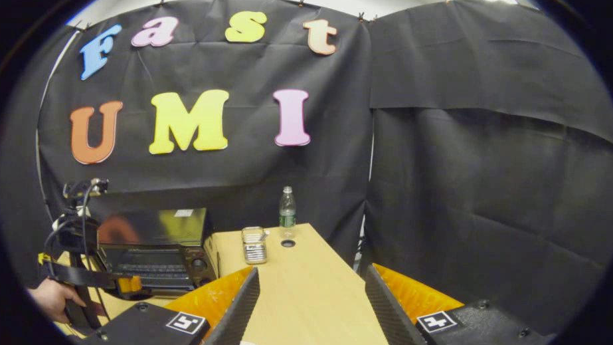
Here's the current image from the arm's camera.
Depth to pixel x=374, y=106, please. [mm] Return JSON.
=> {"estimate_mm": 1066}
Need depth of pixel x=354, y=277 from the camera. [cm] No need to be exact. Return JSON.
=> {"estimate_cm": 53}
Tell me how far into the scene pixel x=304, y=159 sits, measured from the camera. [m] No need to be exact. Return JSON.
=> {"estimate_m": 1.02}
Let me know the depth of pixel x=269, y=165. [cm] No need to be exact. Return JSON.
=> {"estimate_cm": 95}
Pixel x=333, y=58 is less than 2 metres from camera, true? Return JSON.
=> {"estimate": true}
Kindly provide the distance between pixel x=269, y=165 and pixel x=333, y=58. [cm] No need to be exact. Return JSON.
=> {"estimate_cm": 73}
